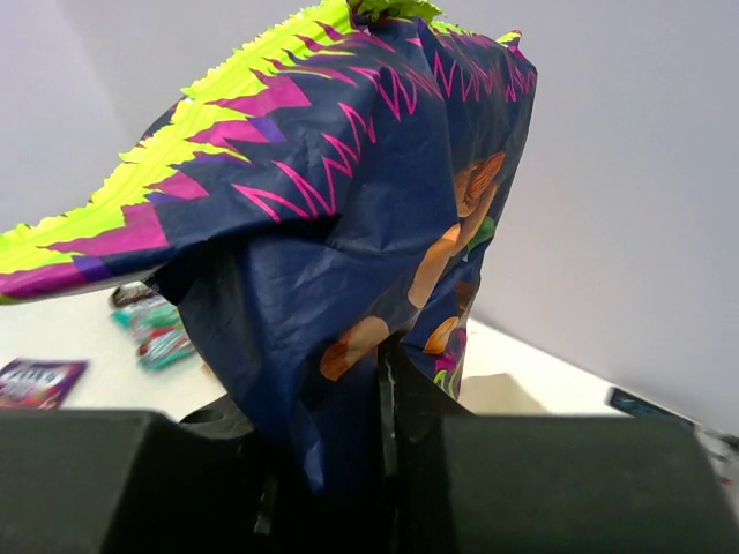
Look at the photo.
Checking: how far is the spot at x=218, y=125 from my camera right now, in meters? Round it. 0.07
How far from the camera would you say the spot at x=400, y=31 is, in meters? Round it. 0.10
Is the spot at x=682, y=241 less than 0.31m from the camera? No
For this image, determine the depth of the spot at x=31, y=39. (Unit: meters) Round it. 0.77
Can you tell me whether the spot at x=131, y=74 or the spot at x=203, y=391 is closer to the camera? spot at x=203, y=391
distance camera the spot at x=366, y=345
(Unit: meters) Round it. 0.09
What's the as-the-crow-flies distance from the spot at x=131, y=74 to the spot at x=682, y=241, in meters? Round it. 0.91
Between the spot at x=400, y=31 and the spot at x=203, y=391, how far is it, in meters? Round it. 0.68
